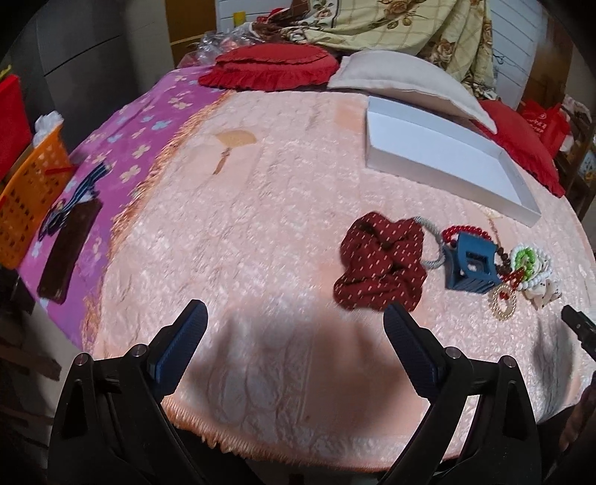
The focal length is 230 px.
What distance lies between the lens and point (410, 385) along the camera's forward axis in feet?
0.447

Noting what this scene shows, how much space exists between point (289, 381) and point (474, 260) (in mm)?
213

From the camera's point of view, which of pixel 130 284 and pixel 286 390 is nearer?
pixel 286 390

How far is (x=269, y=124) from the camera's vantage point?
0.330m

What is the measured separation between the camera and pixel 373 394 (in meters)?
0.135

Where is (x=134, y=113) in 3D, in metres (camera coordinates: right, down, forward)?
(-0.417, -0.339, 0.416)

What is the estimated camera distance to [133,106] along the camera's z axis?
0.445m

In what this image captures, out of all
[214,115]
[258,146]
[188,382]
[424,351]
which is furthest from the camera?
[214,115]

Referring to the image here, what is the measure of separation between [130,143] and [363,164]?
42.7cm

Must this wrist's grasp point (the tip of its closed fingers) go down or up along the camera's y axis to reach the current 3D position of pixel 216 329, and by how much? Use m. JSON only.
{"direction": "down", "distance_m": 0.030}

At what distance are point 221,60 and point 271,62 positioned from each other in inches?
6.84

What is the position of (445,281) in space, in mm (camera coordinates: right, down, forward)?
(147, 36, 187)

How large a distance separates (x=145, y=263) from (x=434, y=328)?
271 mm

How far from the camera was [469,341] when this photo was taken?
0.151 m

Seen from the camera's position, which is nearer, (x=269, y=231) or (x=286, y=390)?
(x=286, y=390)

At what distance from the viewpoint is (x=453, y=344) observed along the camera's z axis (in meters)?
0.152

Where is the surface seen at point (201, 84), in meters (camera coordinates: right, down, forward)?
(-0.258, -0.440, 0.482)

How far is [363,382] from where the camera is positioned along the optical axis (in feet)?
0.460

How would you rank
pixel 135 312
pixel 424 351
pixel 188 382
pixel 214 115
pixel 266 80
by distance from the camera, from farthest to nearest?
pixel 266 80
pixel 214 115
pixel 135 312
pixel 188 382
pixel 424 351

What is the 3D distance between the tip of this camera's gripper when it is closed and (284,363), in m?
0.054

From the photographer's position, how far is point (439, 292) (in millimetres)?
180

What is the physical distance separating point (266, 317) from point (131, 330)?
0.387 feet

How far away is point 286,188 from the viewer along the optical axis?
0.246 meters

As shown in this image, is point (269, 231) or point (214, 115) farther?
point (214, 115)

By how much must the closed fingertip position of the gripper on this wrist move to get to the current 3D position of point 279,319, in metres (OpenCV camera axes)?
(-0.011, 0.022, 0.036)

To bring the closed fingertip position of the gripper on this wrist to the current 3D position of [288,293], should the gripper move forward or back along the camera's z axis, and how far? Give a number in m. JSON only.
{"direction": "forward", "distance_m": 0.049}

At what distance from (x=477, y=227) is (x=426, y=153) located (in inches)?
5.95
